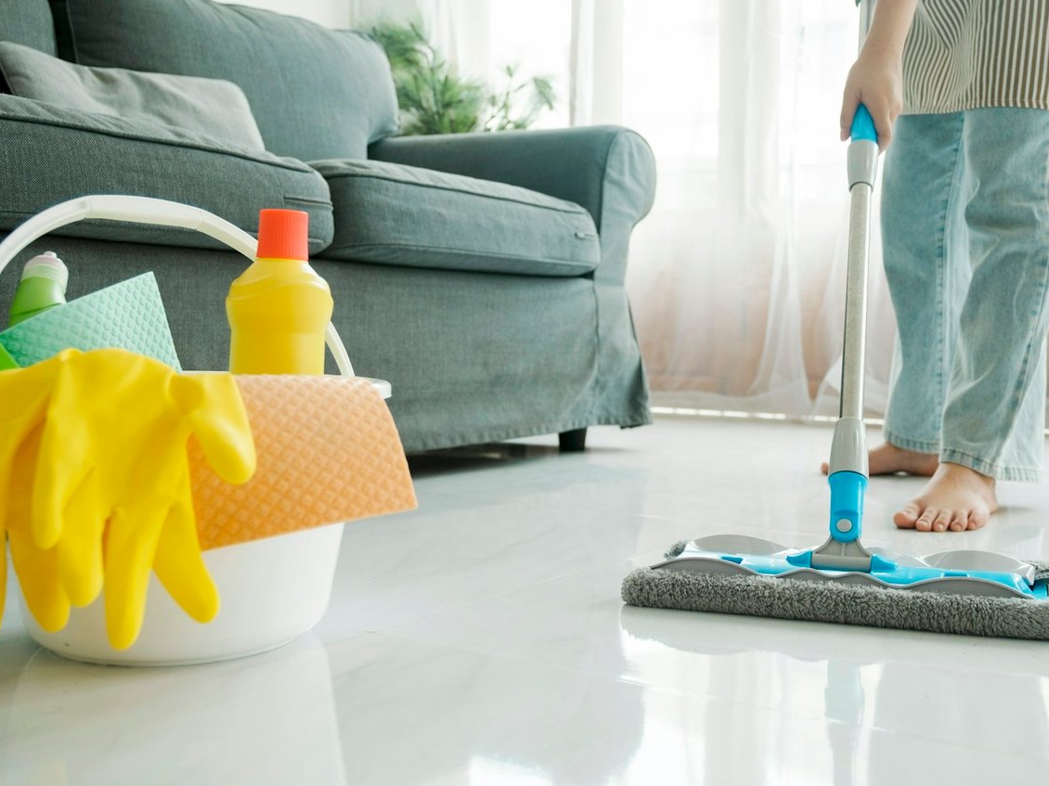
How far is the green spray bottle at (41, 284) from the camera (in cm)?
85.1
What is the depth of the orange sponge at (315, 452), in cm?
70.1
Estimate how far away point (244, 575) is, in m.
0.745
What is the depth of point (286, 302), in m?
0.791
